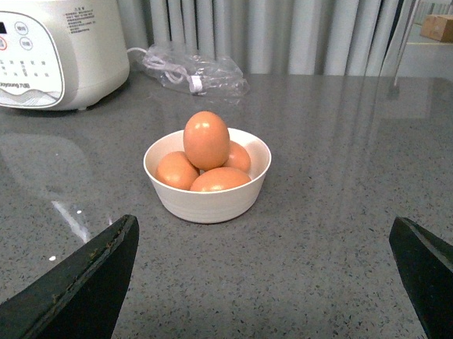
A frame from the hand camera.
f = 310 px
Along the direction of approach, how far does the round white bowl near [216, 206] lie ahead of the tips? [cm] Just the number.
12.8
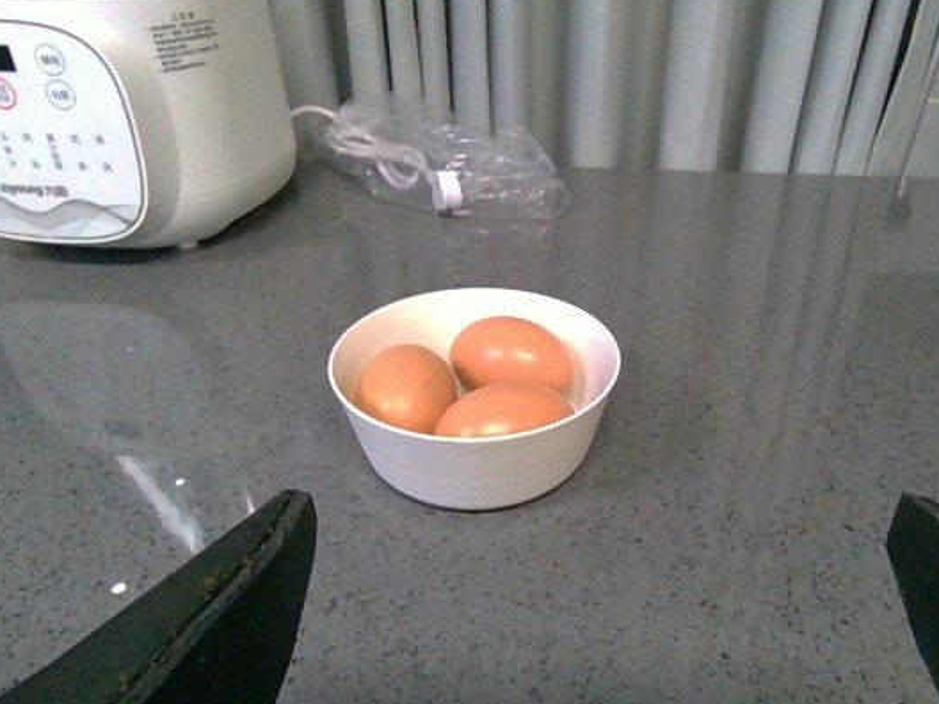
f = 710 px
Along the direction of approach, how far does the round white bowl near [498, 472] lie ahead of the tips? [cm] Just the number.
12.6
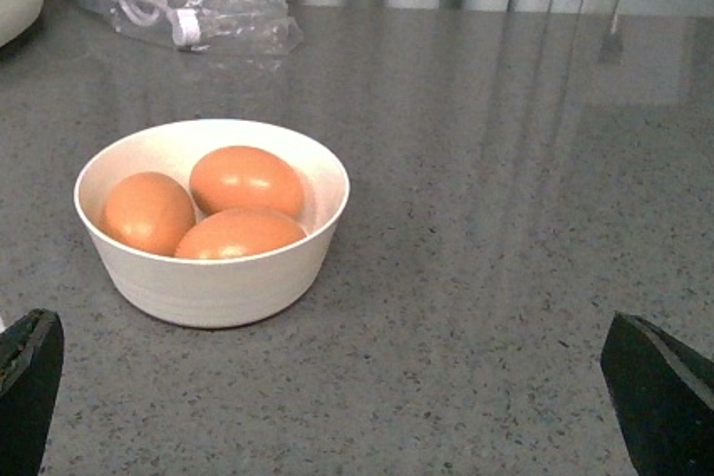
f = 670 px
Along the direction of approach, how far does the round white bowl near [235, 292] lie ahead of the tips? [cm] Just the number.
12.8
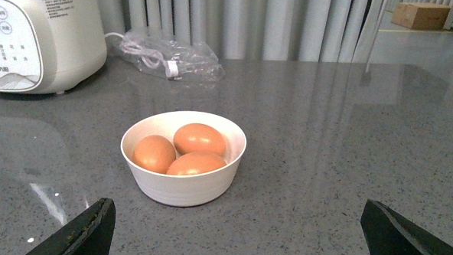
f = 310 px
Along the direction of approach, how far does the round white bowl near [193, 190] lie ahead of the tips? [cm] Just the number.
12.8
